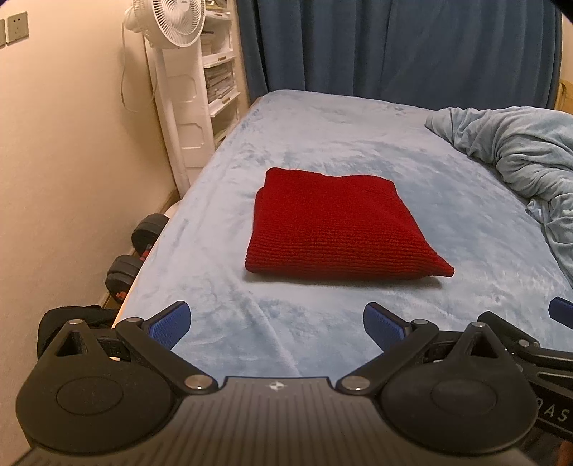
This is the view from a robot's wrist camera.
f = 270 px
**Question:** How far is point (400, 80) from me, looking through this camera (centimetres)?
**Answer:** approximately 116.9 cm

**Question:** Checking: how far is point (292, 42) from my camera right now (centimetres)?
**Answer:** approximately 113.0 cm

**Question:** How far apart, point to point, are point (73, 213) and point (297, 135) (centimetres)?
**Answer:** approximately 79.8 cm

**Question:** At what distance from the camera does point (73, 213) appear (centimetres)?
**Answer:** approximately 66.9 cm

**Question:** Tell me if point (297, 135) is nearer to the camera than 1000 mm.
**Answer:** yes

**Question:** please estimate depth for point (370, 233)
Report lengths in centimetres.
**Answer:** approximately 38.8 cm

